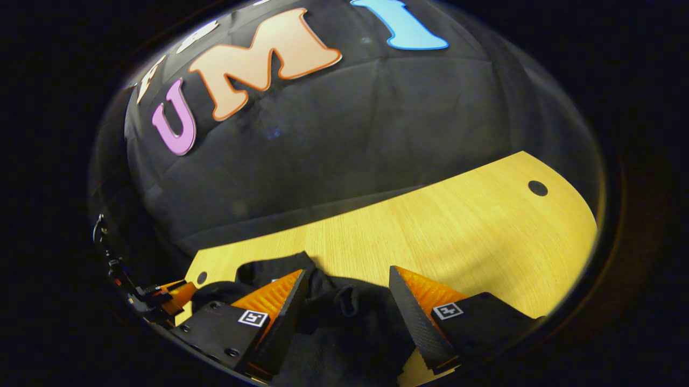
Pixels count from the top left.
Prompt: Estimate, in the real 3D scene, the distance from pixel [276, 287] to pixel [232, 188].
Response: Approximately 46.4 cm

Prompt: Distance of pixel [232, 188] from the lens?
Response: Approximately 45.8 cm

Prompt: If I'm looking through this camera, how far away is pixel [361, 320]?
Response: Approximately 15.8 cm

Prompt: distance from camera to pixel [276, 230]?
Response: Approximately 55.4 cm

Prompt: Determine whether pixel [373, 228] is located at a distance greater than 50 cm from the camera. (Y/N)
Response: N

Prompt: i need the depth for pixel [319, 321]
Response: Approximately 16.1 cm

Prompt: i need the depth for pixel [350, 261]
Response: Approximately 25.3 cm

